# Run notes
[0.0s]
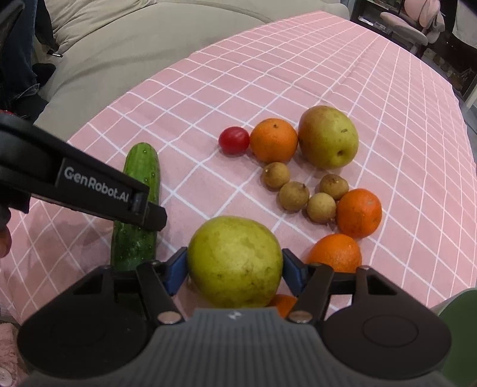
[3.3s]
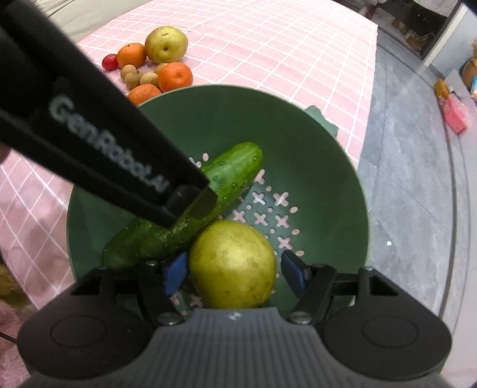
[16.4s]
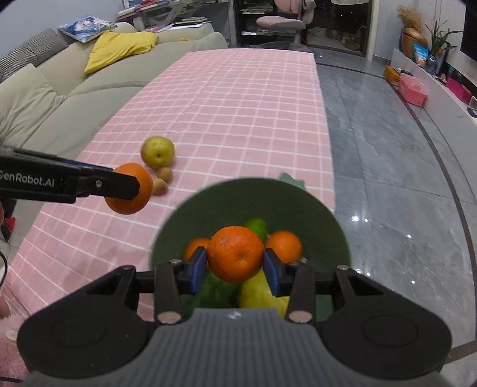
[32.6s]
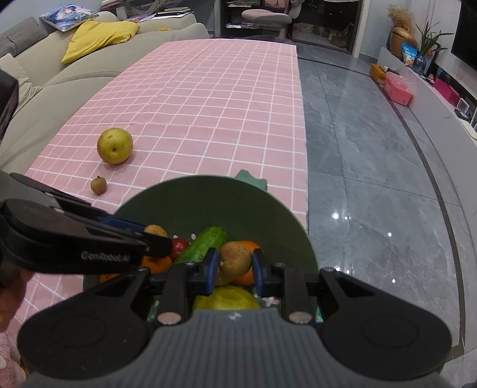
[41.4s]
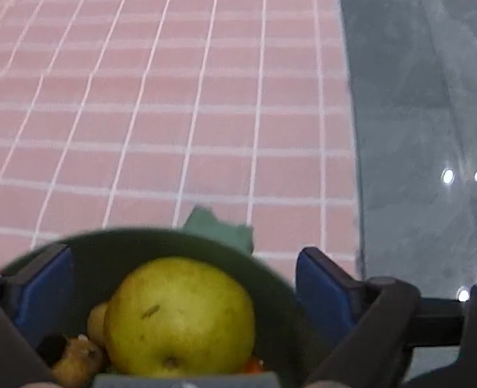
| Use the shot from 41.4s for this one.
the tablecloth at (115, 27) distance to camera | 42.8 centimetres |
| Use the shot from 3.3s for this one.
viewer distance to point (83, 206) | 12.2 centimetres |
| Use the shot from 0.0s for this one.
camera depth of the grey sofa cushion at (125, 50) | 36.1 centimetres |
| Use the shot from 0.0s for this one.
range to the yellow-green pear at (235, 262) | 10.5 centimetres |
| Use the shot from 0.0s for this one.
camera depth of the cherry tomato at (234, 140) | 21.2 centimetres |
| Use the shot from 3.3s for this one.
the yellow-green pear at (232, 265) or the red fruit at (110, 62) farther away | The red fruit |
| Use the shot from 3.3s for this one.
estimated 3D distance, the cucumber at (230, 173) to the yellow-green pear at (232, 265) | 7.5 centimetres |
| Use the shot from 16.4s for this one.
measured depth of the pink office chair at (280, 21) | 153.8 centimetres |
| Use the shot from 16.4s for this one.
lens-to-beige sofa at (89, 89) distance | 81.7 centimetres |
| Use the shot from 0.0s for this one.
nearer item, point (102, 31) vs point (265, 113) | Point (265, 113) |
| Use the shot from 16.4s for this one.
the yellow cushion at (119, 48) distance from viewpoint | 98.9 centimetres |
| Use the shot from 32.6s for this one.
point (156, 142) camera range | 37.2 centimetres |
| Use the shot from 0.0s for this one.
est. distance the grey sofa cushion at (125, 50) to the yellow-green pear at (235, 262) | 49.8 centimetres |
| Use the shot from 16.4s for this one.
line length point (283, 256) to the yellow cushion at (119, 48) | 145.8 centimetres |
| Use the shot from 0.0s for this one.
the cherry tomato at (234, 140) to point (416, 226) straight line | 22.7 centimetres |
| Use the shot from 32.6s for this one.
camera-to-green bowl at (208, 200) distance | 22.8 centimetres |
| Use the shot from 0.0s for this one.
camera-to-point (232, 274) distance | 10.3 centimetres |
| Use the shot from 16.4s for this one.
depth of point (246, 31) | 214.9 centimetres |
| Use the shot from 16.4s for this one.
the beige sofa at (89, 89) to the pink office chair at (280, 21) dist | 172.7 centimetres |
